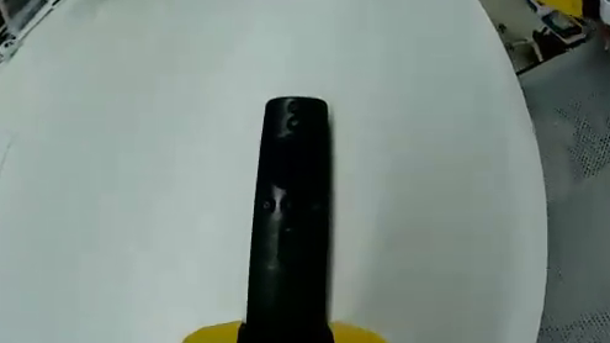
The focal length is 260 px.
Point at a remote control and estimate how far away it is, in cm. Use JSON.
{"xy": [286, 233], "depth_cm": 11.5}
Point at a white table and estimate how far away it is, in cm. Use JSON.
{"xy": [128, 186], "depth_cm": 15.4}
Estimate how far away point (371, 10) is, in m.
0.199
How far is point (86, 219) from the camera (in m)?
0.148
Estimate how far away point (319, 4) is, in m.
0.203
